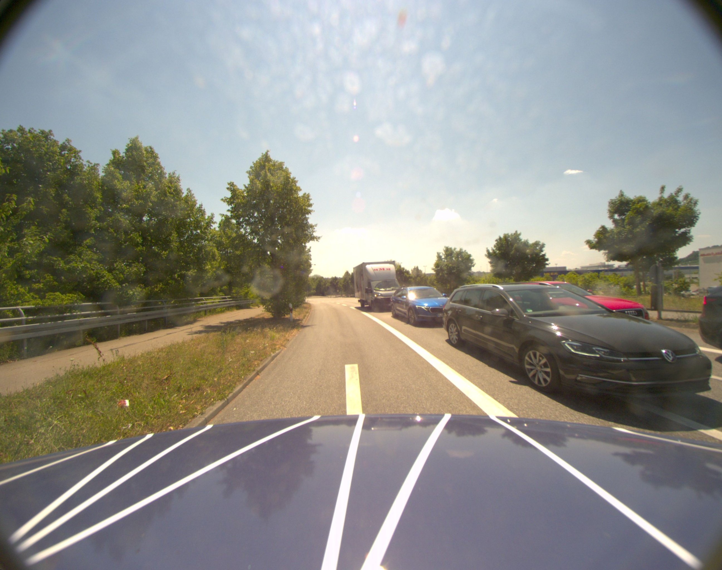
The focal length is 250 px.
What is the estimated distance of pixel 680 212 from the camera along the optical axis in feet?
56.4

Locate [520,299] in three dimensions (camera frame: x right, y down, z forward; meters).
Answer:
(2.72, 0.20, 4.37)

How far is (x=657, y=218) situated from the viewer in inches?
693

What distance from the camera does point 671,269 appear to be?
24.3 meters

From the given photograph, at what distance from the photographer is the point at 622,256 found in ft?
65.0

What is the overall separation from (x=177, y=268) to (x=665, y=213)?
1190 inches

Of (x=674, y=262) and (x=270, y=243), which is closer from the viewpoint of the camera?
(x=270, y=243)

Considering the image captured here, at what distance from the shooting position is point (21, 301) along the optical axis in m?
6.34

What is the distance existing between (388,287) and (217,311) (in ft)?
37.5

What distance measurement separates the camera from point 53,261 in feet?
25.7

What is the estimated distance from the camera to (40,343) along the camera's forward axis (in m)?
7.03

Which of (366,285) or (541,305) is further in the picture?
(366,285)

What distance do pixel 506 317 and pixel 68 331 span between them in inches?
452

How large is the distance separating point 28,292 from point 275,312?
298 inches

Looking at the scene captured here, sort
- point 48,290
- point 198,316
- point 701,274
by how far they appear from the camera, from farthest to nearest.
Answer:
point 701,274 > point 198,316 > point 48,290

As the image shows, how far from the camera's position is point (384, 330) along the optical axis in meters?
9.48

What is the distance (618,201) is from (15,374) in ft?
106

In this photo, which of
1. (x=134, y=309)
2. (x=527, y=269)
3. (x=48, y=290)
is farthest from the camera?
(x=527, y=269)

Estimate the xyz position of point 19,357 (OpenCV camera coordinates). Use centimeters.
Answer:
(-795, 161, 587)

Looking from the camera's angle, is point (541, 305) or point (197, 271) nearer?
point (541, 305)

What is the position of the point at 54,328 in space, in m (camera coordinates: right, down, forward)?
(-7.94, 1.06, 6.53)

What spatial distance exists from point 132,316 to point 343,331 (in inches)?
317

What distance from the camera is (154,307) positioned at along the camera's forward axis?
1090 cm
